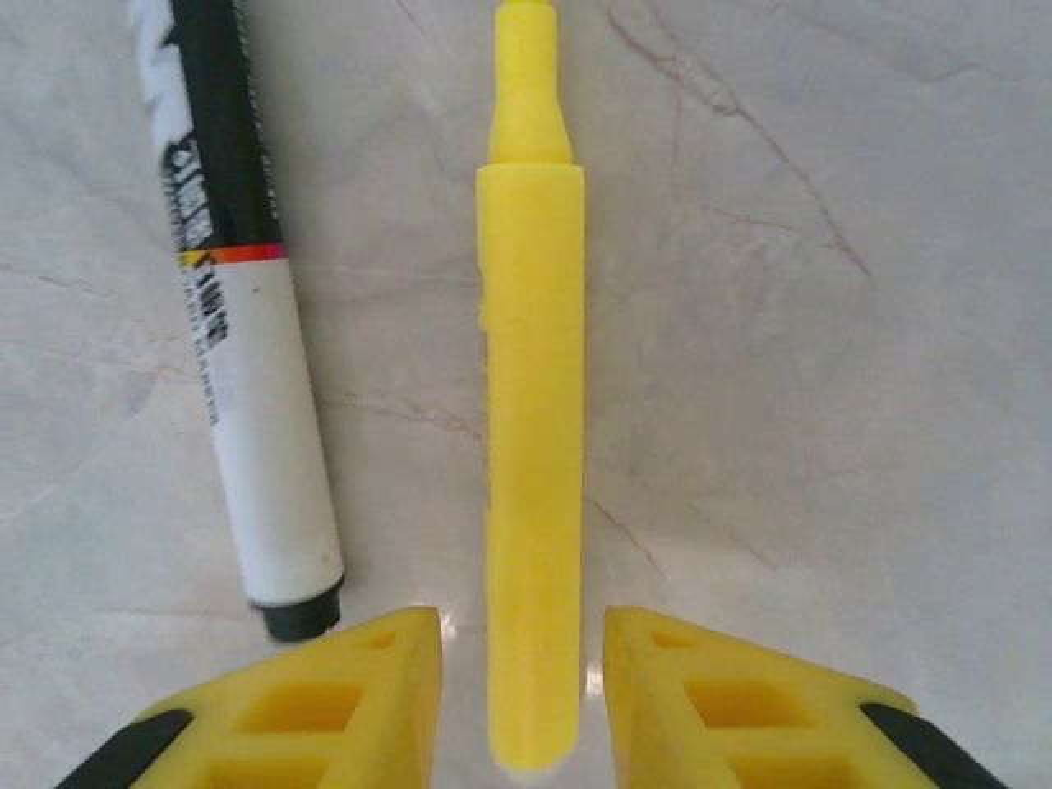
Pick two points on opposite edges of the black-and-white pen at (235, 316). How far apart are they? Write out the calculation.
Actual size: about 1.6 cm
Endpoints: (191, 325), (297, 305)
Size in pixels = sqrt((297 - 191)^2 + (325 - 305)^2) = 108 px
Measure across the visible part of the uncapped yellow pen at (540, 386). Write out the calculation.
Actual size: about 1.4 cm
Endpoints: (487, 386), (584, 386)
Size in pixels = 584 - 487 = 97 px
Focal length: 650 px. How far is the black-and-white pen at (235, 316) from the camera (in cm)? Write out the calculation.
Distance from the camera = focal length * actual size / size in pixels = 650 * 1.6 / 108 = 9.6 cm
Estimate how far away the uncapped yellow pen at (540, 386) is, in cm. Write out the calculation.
Distance from the camera = focal length * actual size / size in pixels = 650 * 1.4 / 97 = 9.4 cm
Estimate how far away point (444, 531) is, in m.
0.11
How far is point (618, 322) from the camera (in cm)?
9.7
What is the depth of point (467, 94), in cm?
9.4
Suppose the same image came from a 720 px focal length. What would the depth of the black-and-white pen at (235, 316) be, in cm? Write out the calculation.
Distance from the camera = focal length * actual size / size in pixels = 720 * 1.6 / 108 = 10.7 cm
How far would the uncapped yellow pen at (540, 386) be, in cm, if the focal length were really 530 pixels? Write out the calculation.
Distance from the camera = focal length * actual size / size in pixels = 530 * 1.4 / 97 = 7.6 cm
